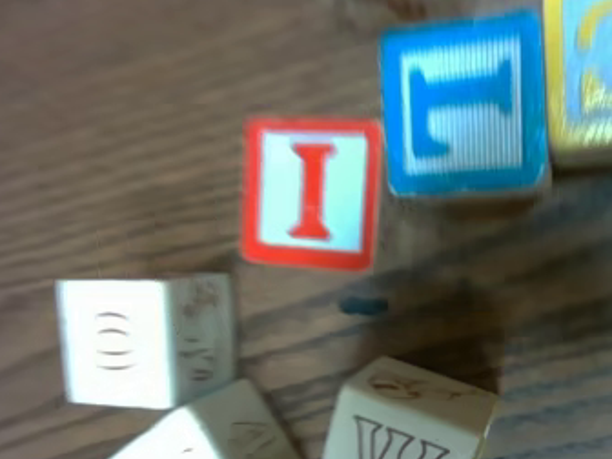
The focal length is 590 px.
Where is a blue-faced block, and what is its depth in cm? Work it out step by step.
Position in the image: (465, 106)
Edge pixels: (382, 112), (544, 101)
Span in pixels = √((544 - 382)² + (112 - 101)²) = 162 px
Actual span ≈ 3.0 cm
Depth = focal length · actual span / span in pixels = 590 · 3.0 / 162 = 10.9 cm
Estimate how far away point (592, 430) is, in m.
0.14
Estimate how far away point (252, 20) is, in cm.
15.2
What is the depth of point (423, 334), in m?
0.15
